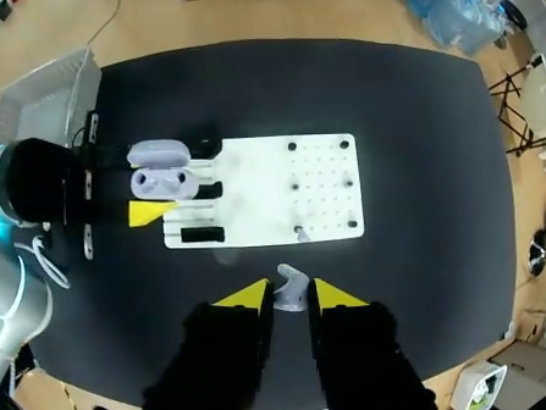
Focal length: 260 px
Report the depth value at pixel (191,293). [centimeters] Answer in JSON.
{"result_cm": 36}

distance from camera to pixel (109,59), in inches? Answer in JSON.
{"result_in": 46}

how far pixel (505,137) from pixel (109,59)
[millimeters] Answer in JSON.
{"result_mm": 2593}

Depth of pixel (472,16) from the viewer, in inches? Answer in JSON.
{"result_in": 33}

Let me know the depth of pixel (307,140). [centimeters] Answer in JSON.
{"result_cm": 37}

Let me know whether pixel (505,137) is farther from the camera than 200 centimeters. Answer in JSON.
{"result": false}

